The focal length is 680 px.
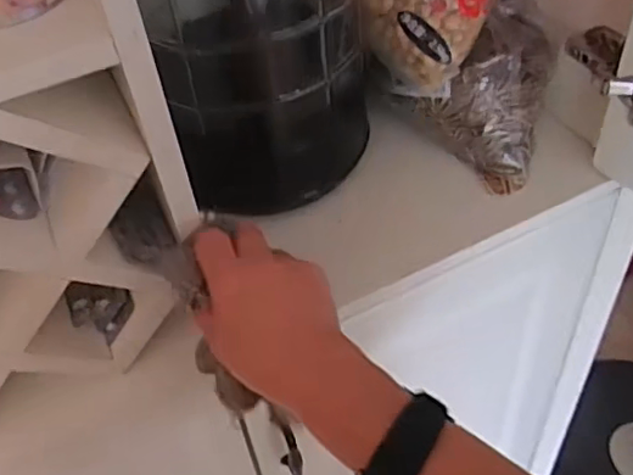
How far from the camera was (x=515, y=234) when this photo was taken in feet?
2.175

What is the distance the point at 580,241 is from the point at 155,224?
443 mm

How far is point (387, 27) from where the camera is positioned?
0.607 meters

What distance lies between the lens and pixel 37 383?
1.707 ft

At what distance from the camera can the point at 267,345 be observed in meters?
0.424

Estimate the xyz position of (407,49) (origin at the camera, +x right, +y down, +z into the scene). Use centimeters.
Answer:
(8.3, -17.4, 60.5)

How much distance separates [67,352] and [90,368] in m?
0.025

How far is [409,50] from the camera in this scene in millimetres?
603

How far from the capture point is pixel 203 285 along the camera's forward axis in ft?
1.448

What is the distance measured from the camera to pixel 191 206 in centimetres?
44.7

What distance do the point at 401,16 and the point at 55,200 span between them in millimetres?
335

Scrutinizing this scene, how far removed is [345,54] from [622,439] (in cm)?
109.7

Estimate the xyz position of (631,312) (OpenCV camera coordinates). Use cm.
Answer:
(75.4, 17.1, 167.2)

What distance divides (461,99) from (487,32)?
0.237 feet

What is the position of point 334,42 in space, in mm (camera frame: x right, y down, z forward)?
(15, -171, 573)

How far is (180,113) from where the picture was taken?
0.530 meters

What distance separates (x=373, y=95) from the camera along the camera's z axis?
0.701 meters
